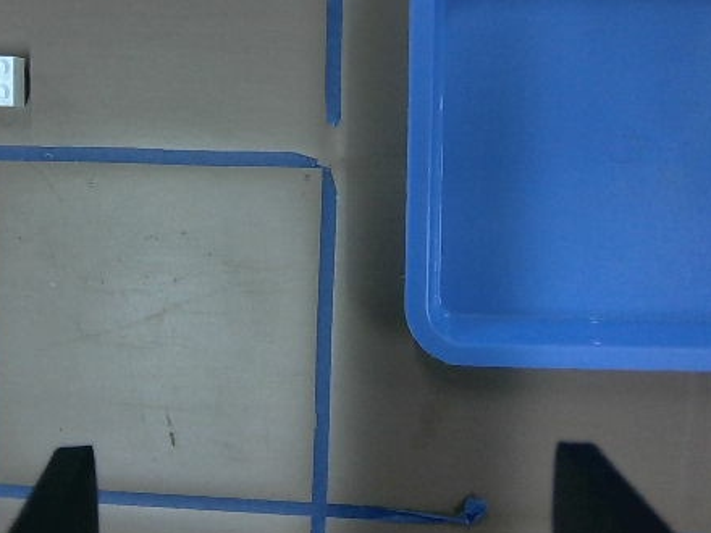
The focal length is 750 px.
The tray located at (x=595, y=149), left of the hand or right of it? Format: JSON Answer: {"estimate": "right"}
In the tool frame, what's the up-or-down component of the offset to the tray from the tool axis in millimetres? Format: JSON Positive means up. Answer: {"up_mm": 43}
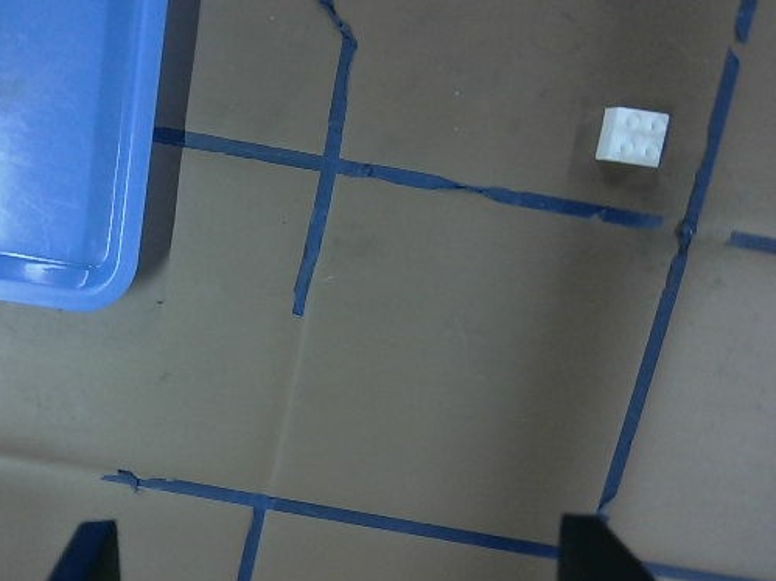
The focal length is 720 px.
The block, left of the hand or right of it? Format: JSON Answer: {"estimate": "right"}
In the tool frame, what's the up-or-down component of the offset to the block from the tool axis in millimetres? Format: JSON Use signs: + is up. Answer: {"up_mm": 109}
